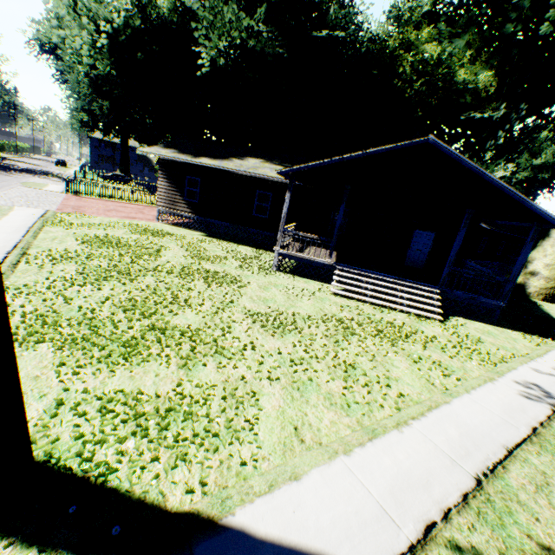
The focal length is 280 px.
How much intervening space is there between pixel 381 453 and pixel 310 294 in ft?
23.8

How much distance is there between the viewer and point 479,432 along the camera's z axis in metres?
5.16

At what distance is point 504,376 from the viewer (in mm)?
7477

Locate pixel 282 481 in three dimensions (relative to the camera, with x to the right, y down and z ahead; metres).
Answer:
(0.06, 2.59, 3.52)

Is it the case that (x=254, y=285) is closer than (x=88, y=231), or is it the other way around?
(x=254, y=285)

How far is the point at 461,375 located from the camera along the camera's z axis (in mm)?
7262

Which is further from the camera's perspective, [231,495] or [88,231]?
[88,231]

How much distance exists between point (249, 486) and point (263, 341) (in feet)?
12.1

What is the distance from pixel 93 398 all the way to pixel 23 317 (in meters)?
3.17

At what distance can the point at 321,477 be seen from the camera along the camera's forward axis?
145 inches

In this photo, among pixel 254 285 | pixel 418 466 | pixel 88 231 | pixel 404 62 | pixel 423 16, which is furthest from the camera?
pixel 423 16

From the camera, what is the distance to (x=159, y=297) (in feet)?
26.8

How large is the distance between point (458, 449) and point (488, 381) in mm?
3340

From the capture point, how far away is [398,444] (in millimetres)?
4496

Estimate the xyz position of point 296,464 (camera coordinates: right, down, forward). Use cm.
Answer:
(26, 256, 380)

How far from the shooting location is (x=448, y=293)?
1219cm

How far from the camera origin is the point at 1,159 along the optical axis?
4709 cm

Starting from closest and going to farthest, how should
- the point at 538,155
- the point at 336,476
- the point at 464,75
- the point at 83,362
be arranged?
the point at 336,476 < the point at 83,362 < the point at 464,75 < the point at 538,155

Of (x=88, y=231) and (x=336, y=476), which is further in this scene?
(x=88, y=231)

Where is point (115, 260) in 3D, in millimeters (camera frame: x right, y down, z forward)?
(-6019, -629, 10328)

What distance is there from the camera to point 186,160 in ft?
56.2

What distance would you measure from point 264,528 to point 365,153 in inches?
461

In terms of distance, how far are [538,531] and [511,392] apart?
398cm
